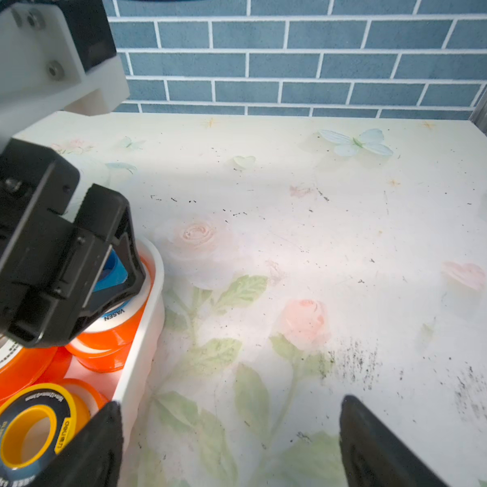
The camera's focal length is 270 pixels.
### Where would the sealing tape spool at x=15, y=450 land, top or bottom, once the image is given a quarter-turn clockwise?
top

### From the camera's view, if a tape measure were pulled out from the sealing tape spool at x=15, y=450 to reach the gripper, which way would it extend, left or right?
right

